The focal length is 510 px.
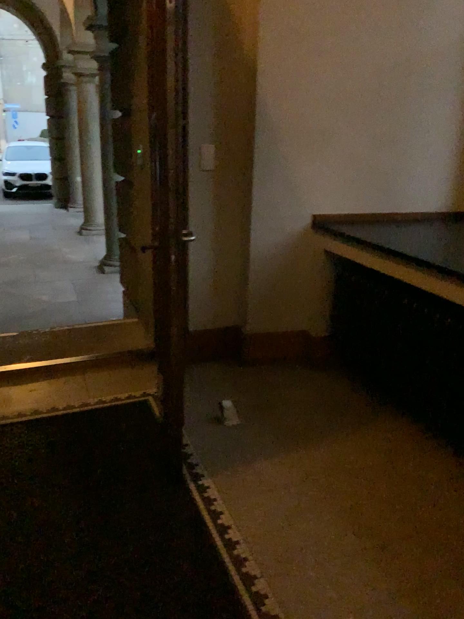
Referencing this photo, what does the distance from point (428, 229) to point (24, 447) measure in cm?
262

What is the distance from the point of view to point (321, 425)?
260 cm

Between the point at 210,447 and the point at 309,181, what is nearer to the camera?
the point at 210,447

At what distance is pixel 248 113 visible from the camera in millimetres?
2906

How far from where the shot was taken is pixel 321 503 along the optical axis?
6.74ft

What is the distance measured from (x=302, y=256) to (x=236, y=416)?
3.48ft

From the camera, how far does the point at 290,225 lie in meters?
3.04

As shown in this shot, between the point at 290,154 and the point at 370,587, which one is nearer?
the point at 370,587

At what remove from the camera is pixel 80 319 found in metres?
4.56

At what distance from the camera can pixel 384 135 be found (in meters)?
2.98

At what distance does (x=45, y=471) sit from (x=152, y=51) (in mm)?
1725

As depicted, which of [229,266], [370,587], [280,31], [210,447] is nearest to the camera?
[370,587]

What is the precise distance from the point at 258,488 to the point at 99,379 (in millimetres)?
1274

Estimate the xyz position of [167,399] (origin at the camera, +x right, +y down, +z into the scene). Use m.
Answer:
(-0.26, 0.39, 2.06)

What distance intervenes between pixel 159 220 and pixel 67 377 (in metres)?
1.56

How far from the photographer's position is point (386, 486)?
2.17m

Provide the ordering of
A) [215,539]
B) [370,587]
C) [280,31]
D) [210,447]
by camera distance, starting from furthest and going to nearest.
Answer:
1. [280,31]
2. [210,447]
3. [215,539]
4. [370,587]

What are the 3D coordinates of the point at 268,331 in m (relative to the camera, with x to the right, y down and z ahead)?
(0.24, 0.18, 3.23)

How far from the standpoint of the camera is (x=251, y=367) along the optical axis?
320 centimetres

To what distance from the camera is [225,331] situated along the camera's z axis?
3.31 meters

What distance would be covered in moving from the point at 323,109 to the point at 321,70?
20 centimetres

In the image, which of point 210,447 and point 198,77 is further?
point 198,77

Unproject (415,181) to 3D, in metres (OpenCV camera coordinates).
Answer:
(1.13, -0.74, 3.13)
